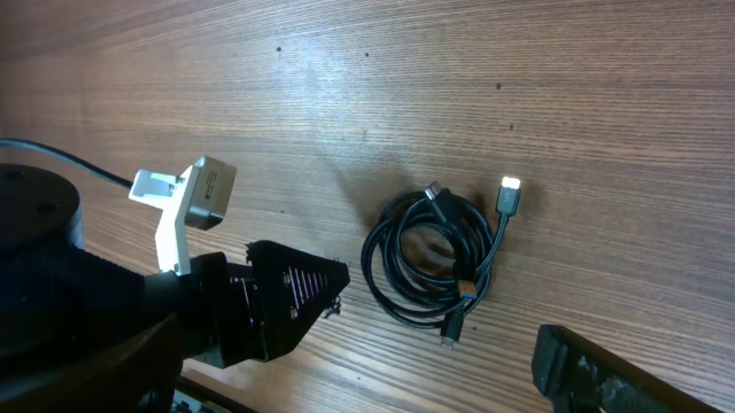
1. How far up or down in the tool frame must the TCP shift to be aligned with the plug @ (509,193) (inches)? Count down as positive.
1.4
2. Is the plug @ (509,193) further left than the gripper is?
no
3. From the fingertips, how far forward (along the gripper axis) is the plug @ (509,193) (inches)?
7.3
